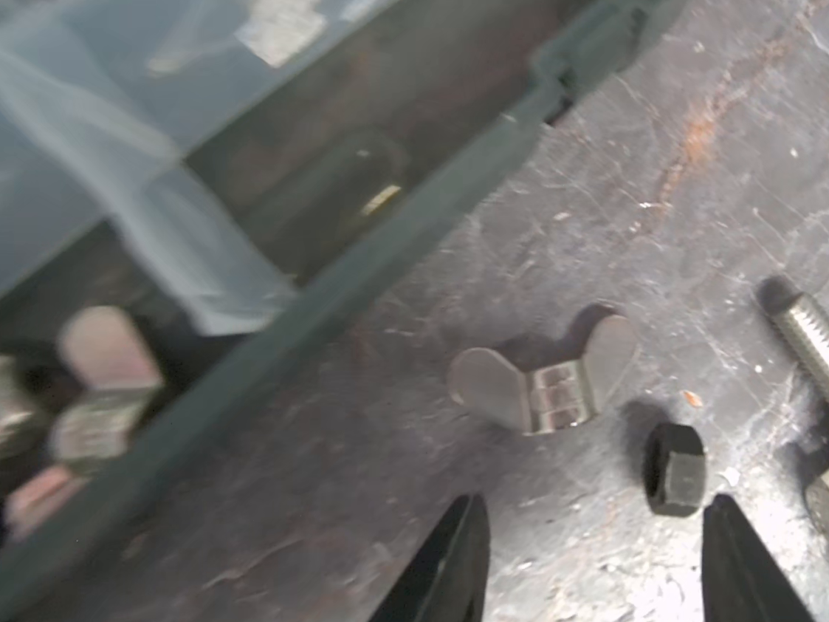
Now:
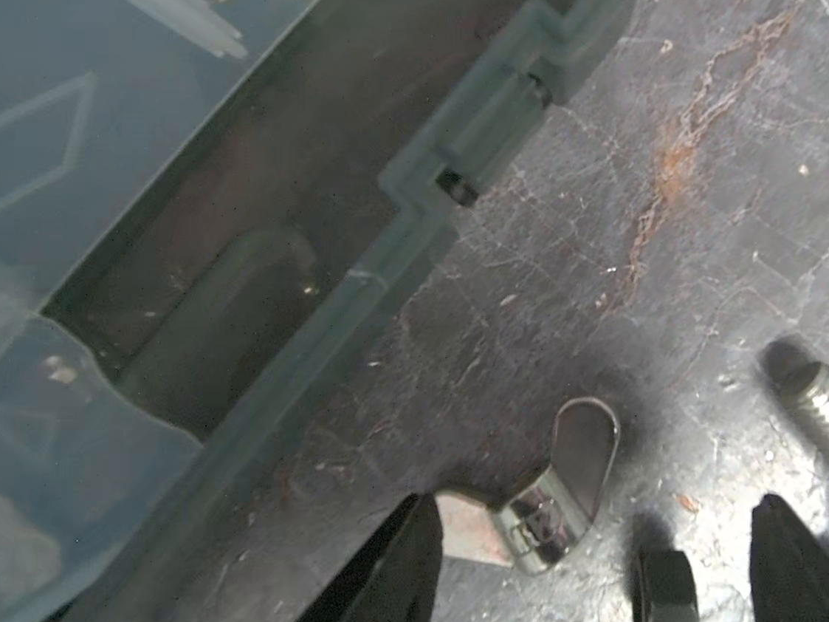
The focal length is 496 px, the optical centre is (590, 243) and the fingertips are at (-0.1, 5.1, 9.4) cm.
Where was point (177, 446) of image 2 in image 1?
[281, 285]
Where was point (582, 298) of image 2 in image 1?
[620, 224]
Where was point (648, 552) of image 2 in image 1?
[662, 426]
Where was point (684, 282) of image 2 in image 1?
[700, 223]
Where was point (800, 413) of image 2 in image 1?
[784, 327]
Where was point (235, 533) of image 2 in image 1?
[307, 379]
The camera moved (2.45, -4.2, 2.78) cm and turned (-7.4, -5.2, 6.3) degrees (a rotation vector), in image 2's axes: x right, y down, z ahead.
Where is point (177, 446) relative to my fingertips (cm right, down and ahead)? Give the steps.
In image 1: (281, 285)
Lens distortion: small
Without the rotation = (281, 285) rotated by (7.4, 5.2, -6.3) degrees = (345, 250)
Shift in y = 250 - 446 = -196 px
Pixels from centre = 250 - 243 = 7 px
Depth = (focal length · move down - pixels from centre · move ahead) / shift = (496 · (-4.2) - 7 · 2.78) / (-196) = (-2083.2 - 19.46) / (-196) = -2102.66 / (-196) = 10.7 cm
Right of the camera ≈ -9.0 cm
Down from the camera ≈ 4.1 cm
Offset = (right, down, depth) - fingertips = (-9.0, 4.1, 10.7) - (-0.1, 5.1, 9.4) = (-8.9, -1.0, 1.3) cm
Would closing now pinch that exact spot? no
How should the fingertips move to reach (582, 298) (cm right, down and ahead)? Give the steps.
In image 1: (620, 224)
Lens distortion: small
Without the rotation = (620, 224) rotated by (7.4, 5.2, -6.3) degrees = (660, 153)
Shift in y = 153 - 298 = -145 px
Pixels from centre = 153 - 243 = -90 px
Depth = (focal length · move down - pixels from centre · move ahead) / shift = (496 · (-4.2) - (-90) · 2.78) / (-145) = (-2083.2 - (-250.2)) / (-145) = -1833 / (-145) = 12.6 cm
Right of the camera = (x - centre x) · depth / focal length = (582 - 590) · 12.6 / 496 = -0.2 cm
Down from the camera = (y - centre y) · depth / focal length = (298 - 243) · 12.6 / 496 = 1.4 cm
Offset = (right, down, depth) - fingertips = (-0.2, 1.4, 12.6) - (-0.1, 5.1, 9.4) = (-0.1, -3.7, 3.2) cm
Would closing now pinch that exact spot? no
